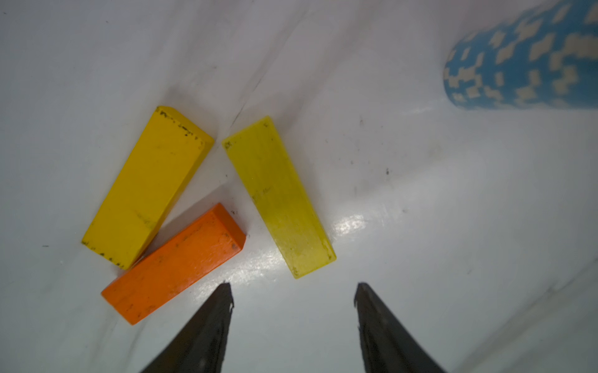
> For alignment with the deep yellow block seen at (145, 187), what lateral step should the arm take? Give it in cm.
8.0 centimeters left, more or less.
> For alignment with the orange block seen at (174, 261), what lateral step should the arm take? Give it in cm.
7.0 centimeters left, more or less.
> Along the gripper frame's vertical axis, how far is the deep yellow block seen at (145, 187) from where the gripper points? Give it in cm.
Move 3.3 centimeters up.
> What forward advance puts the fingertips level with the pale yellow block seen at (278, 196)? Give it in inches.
1.4 inches ahead.
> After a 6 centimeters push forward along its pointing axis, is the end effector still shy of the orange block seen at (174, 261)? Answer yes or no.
no
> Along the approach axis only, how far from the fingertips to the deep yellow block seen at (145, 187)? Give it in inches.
1.4 inches along the approach axis.
